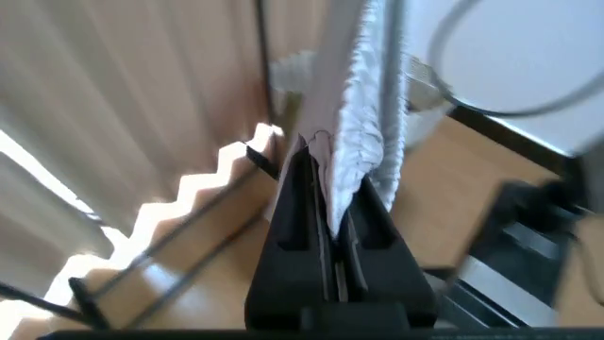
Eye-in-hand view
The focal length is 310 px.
Find the depth of the surface at (x=276, y=48). Give it in inches.
43.3 inches.
Does the surface at (x=83, y=50) lie beyond 36 inches of the camera? (Y/N)
N.
How far back from the lens is the surface at (x=90, y=204)? Give it in inches.
34.9 inches.
Hey, which is nearer the camera, the surface at (x=33, y=144) or the surface at (x=165, y=265)?
The surface at (x=33, y=144).
i need the depth for the surface at (x=518, y=14)
Give it in inches.
43.3 inches.
Quick one: depth of the surface at (x=422, y=185)? Give it in inches.
48.0 inches.
